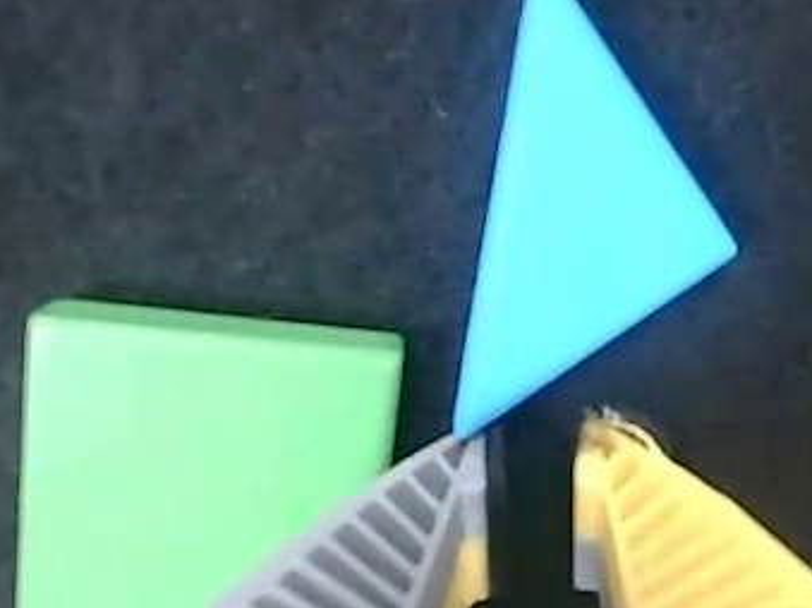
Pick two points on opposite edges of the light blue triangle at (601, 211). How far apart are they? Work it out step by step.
True span ≈ 2.4 cm
Opposite edges: (488, 192), (732, 234)
Span in pixels = √((732 − 488)² + (234 − 192)²) = 248 px
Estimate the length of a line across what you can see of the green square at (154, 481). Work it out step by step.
True span ≈ 3.2 cm
Opposite edges: (20, 473), (349, 495)
Span in pixels = √((349 − 20)² + (495 − 473)²) = 330 px
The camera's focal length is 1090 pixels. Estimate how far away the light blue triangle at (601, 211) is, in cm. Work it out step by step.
Depth = focal length × true span ÷ span in pixels = 1090 × 2.4 ÷ 248 = 10.5 cm
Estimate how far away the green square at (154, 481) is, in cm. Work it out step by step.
Depth = focal length × true span ÷ span in pixels = 1090 × 3.2 ÷ 330 = 10.6 cm
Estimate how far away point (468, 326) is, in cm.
11.5
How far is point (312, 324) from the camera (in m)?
0.11
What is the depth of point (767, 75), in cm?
11.2
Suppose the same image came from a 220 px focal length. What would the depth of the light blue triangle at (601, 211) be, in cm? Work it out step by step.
Depth = focal length × true span ÷ span in pixels = 220 × 2.4 ÷ 248 = 2.1 cm
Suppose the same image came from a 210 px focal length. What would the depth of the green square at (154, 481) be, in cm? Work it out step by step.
Depth = focal length × true span ÷ span in pixels = 210 × 3.2 ÷ 330 = 2.0 cm
